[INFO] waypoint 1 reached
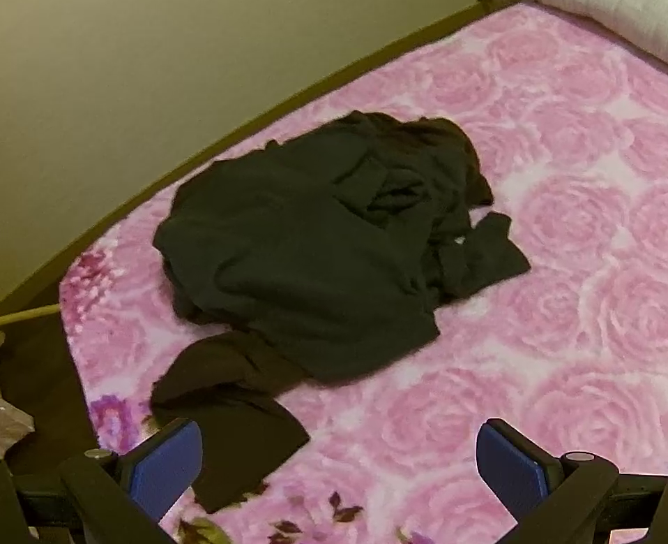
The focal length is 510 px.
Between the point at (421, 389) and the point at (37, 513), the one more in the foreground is the point at (37, 513).
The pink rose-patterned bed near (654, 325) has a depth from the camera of four hundred forty-seven millimetres.
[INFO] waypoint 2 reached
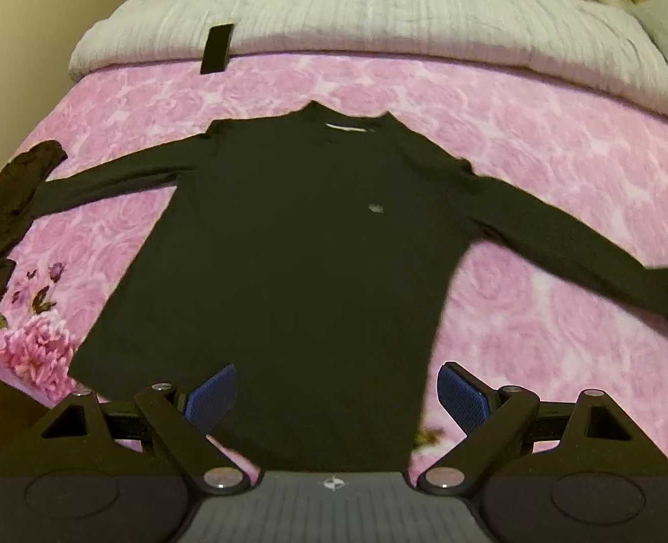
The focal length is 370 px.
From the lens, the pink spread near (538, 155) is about five hundred eighty-seven millimetres away.
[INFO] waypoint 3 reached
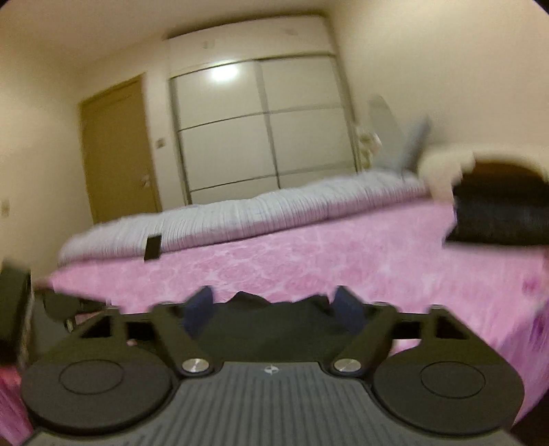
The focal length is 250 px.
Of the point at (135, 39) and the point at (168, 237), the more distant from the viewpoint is the point at (135, 39).
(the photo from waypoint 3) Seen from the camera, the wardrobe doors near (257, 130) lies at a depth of two thousand two hundred seventy-seven millimetres.
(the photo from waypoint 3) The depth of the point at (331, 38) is two thousand one hundred forty-nine millimetres.
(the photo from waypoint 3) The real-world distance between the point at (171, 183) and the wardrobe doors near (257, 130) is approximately nine hundred eighty-three millimetres.
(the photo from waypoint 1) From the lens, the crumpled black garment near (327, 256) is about four hundred sixty-eight millimetres away.
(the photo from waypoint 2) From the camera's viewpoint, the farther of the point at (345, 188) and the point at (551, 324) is the point at (345, 188).
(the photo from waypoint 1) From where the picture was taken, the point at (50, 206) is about one thousand five hundred twenty-seven millimetres away.
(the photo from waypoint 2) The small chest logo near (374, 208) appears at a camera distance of five hundred thirty-eight millimetres.
